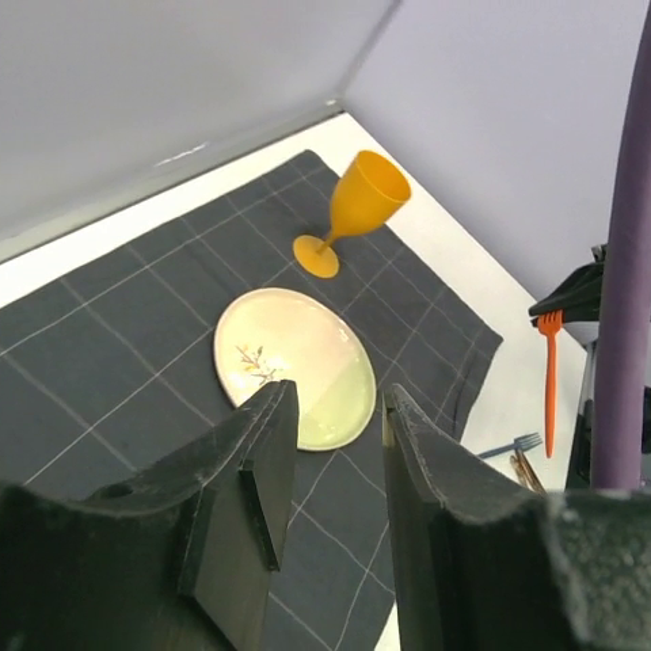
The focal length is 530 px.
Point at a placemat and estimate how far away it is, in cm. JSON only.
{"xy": [72, 387], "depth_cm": 46.7}
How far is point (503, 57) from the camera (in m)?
0.930
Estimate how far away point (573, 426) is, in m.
0.919
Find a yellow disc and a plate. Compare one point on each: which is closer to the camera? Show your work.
Yellow disc: pixel (319, 261), depth ~ 75.9 cm
Plate: pixel (274, 332), depth ~ 63.1 cm
Depths: 63.1 < 75.9
Closer: plate
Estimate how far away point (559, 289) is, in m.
0.532
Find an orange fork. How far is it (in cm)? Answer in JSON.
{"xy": [548, 322], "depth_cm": 50.8}
